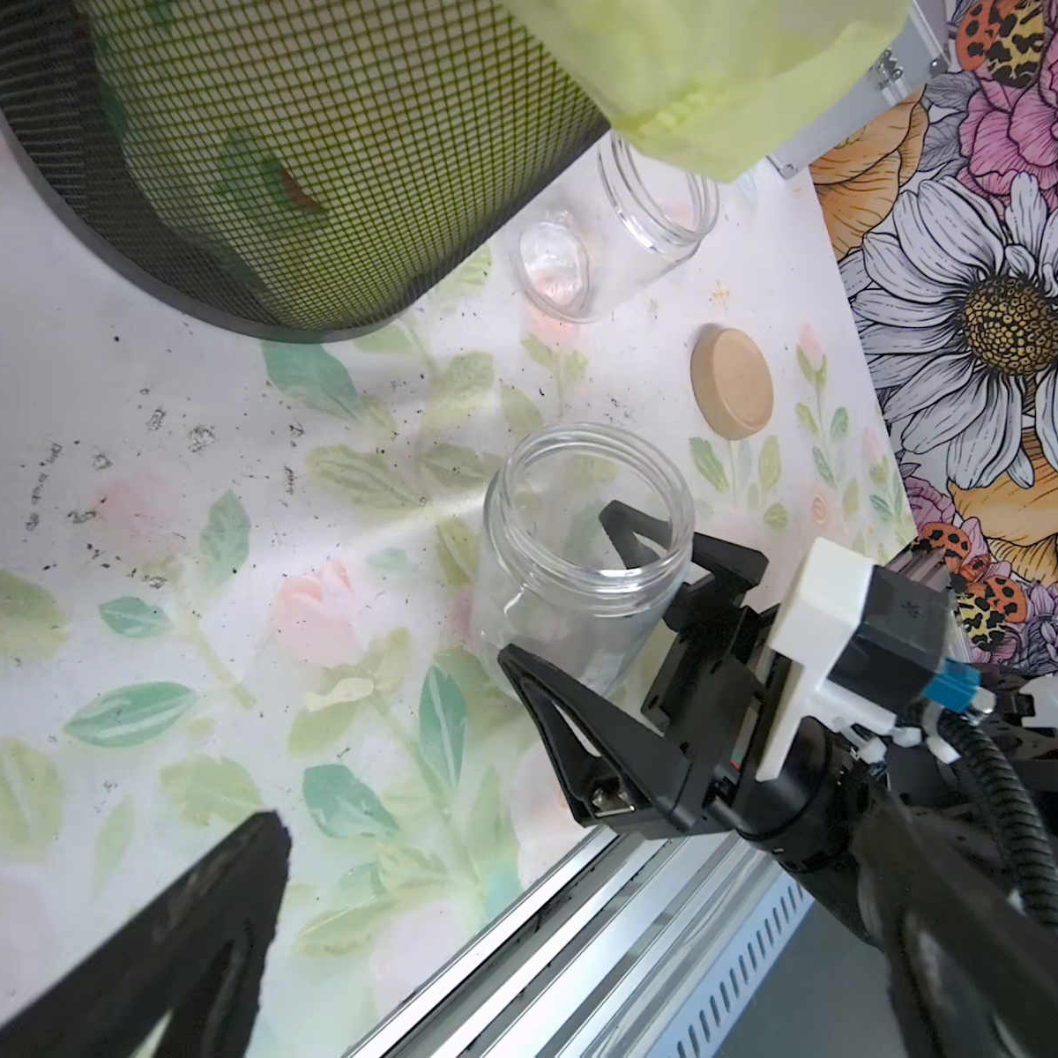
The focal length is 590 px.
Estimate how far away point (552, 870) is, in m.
0.312
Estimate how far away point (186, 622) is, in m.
0.229
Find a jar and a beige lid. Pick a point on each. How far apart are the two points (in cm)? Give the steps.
Jar: at (558, 589), depth ≈ 22.8 cm
Beige lid: at (728, 365), depth ≈ 46.6 cm
Gap in the image plane ≈ 18.3 cm
Depth gap = 46.6 - 22.8 = 23.8 cm
Total distance = sqrt(gap in the image plane^2 + depth gap^2) = sqrt(18.3^2 + 23.8^2) = 30.0 cm
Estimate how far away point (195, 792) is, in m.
0.222
